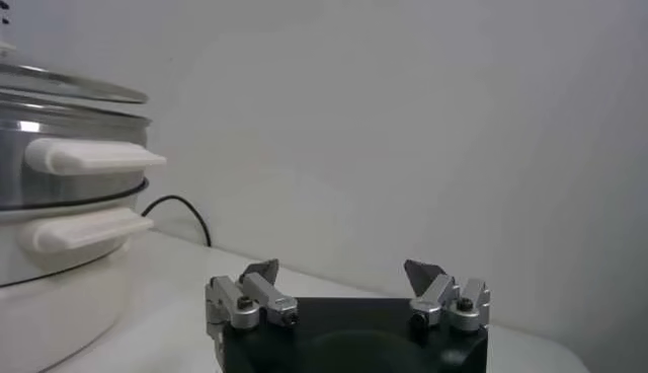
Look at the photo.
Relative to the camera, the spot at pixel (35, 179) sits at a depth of 0.228 meters.
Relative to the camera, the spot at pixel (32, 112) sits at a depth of 0.221 meters.
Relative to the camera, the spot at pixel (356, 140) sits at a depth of 0.528 meters.
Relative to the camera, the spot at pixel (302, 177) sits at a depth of 0.558 meters.
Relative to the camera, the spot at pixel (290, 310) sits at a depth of 0.143 meters.
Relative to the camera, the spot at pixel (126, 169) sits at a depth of 0.264 meters.
